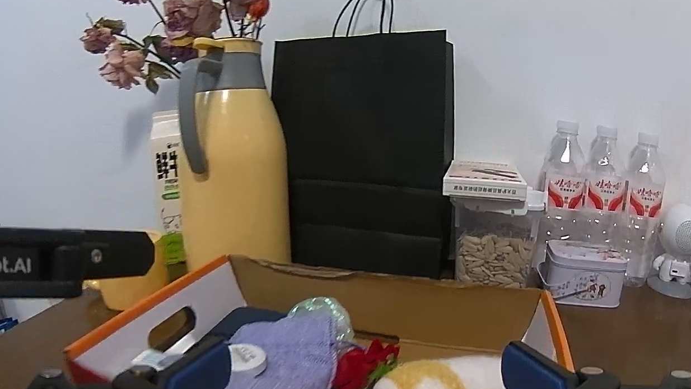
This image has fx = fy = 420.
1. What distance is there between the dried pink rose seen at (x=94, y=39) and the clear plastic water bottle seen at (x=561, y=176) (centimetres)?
77.3
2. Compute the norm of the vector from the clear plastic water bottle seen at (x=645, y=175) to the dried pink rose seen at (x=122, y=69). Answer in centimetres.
75.5
